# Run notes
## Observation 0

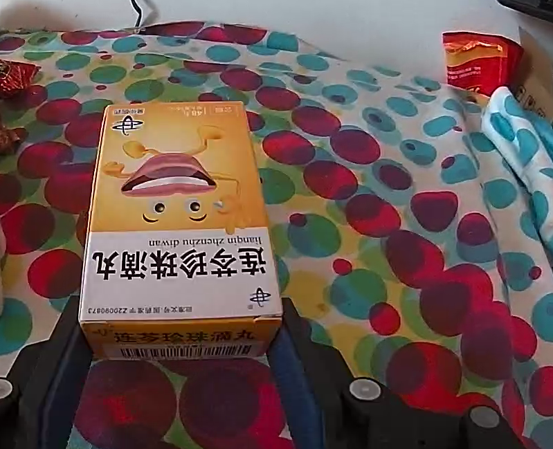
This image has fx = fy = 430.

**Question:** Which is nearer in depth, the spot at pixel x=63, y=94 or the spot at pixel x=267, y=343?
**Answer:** Should be the spot at pixel x=267, y=343.

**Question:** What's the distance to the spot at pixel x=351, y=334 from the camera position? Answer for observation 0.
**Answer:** Around 6.1 in.

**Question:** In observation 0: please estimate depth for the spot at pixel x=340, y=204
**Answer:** 7.9 in or so.

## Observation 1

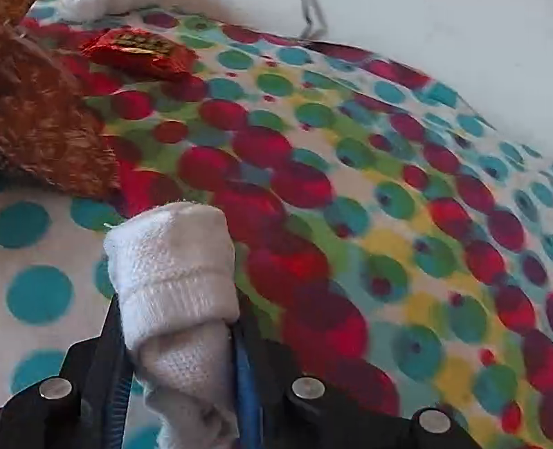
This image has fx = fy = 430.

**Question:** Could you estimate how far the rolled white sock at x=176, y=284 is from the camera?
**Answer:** 3.8 in or so.

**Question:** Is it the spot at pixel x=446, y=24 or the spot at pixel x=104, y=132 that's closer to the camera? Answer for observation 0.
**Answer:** The spot at pixel x=104, y=132 is closest.

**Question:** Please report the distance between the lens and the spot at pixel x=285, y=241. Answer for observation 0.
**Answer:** 7.1 in or so.

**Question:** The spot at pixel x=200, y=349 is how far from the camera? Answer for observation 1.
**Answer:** Its depth is about 3.7 in.

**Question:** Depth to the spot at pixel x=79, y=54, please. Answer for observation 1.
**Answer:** The camera is 8.9 in from the spot at pixel x=79, y=54.

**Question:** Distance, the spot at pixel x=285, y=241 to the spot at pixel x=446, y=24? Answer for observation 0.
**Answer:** It's about 9.4 in.

